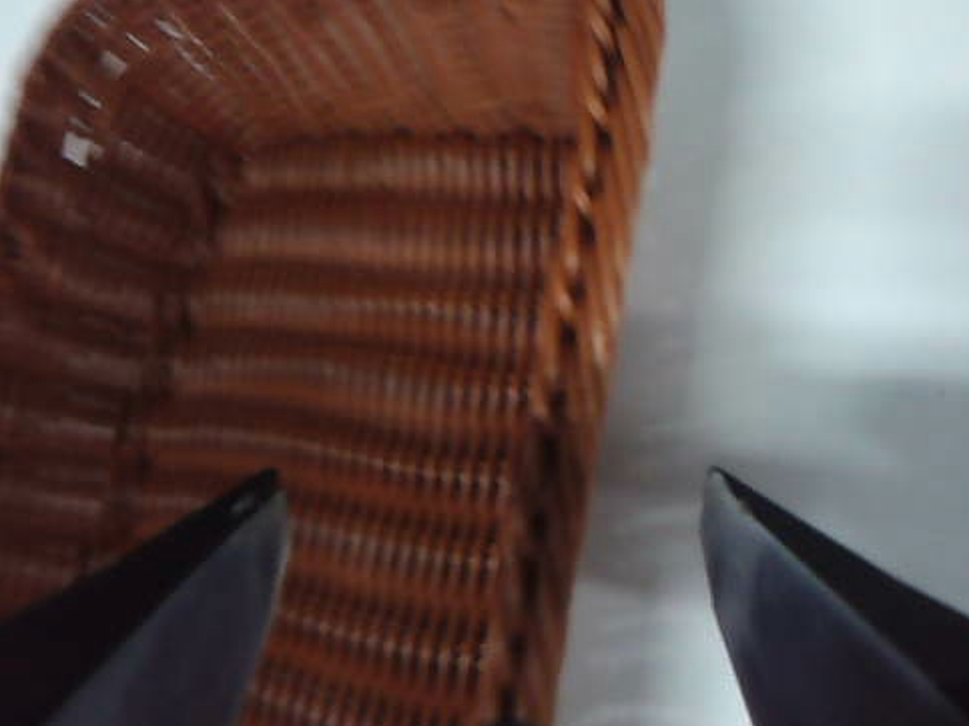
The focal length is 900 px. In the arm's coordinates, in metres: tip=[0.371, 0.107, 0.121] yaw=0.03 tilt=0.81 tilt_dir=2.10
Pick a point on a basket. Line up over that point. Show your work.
Basket: at (360, 303)
Where the gripper would land: (676, 545)
Offset right in the image ≈ -0.084 m
Offset up in the image ≈ 0.069 m
Image right, in the arm's axes = (cos(yaw), sin(yaw)) = (cos(0.03), sin(0.03)) = (1.000, 0.030)
Image up, in the arm's axes = (-sin(yaw), cos(yaw)) = (-0.030, 1.000)
Move = offset right × image right + offset up × image up = -0.084 × (1.000, 0.030) + 0.069 × (-0.030, 1.000) = (-0.086, 0.066) m
Target = tip + move = (0.371, 0.107) + (-0.086, 0.066) = (0.285, 0.173) m
Length of the move = √((-0.086)² + 0.066²) = 0.108 m
Lined up before the move (within 0.02 m)? 0.108 ≥ 0.02, so no
